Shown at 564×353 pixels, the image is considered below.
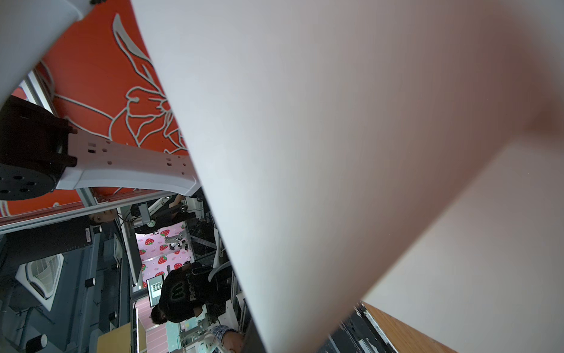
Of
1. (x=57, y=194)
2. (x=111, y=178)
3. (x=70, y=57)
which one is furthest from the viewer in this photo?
(x=57, y=194)

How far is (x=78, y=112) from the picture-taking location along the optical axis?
1.665 ft

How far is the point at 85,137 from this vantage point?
10.15 inches

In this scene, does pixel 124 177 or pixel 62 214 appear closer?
pixel 124 177

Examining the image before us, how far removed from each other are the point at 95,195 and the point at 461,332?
0.866 m

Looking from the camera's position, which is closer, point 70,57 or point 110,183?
point 110,183

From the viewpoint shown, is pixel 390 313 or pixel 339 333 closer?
pixel 390 313

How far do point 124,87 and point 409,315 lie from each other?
73.2 centimetres

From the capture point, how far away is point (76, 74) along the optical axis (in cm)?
46.9

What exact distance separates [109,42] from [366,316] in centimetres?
73.5

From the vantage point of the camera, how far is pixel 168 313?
6.990 feet

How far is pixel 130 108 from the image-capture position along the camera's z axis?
560 mm

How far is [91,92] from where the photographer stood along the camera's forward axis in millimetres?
500

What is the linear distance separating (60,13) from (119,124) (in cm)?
51.2

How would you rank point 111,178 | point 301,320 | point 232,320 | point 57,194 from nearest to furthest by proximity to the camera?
1. point 301,320
2. point 111,178
3. point 57,194
4. point 232,320

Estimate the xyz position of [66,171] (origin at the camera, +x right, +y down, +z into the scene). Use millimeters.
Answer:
(-255, -6, 230)

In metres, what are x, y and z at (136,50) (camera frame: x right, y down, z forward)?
(-0.375, -0.302, 0.502)

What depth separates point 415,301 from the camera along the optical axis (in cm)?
20.6

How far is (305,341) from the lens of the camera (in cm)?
6.2

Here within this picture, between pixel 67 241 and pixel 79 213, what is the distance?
0.241 m

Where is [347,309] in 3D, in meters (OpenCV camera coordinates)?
(0.023, 0.043, 0.072)

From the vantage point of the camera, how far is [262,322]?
0.224 ft
